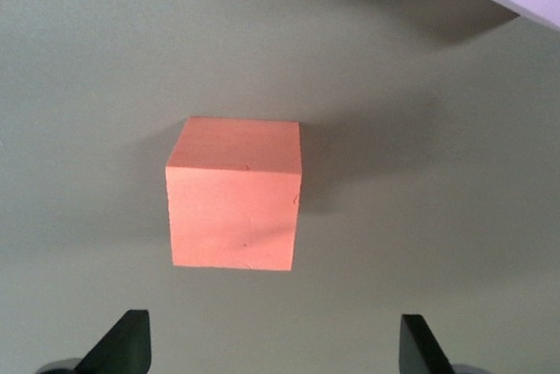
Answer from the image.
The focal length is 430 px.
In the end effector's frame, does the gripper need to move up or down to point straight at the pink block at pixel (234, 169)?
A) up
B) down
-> A
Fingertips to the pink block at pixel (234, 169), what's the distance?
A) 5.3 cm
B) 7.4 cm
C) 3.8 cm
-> B
